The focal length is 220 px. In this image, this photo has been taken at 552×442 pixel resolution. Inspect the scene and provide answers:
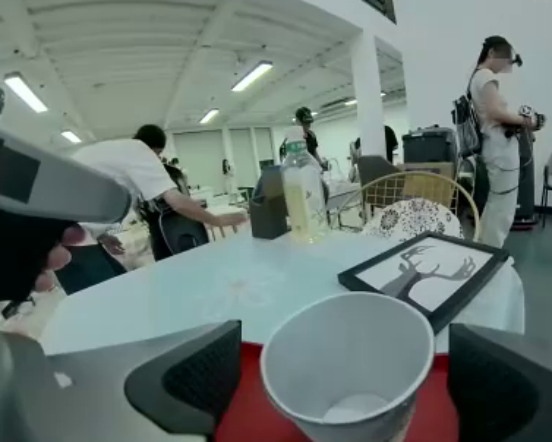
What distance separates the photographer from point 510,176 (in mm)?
778

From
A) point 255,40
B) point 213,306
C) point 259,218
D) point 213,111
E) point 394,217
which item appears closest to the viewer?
point 213,306

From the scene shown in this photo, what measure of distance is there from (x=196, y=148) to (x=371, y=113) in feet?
14.988

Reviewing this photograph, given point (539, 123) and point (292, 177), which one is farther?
point (539, 123)

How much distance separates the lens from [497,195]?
86.9cm

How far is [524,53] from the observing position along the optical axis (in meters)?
0.999

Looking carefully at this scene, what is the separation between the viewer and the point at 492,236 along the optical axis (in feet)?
3.068

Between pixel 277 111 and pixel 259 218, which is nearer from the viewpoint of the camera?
pixel 259 218

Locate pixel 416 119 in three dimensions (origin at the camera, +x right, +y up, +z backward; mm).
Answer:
(1754, 1370, -2327)

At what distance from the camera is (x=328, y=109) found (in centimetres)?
503.0

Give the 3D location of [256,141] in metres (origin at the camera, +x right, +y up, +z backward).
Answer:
(-0.512, 1.921, -5.353)

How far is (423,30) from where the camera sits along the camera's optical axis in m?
1.881

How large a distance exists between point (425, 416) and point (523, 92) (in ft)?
9.911

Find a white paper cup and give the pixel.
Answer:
(347, 375)

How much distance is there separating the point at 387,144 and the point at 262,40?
7.171 ft

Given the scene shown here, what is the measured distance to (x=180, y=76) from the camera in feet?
10.645

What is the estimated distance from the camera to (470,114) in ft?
2.926

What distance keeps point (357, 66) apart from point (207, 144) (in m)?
4.337
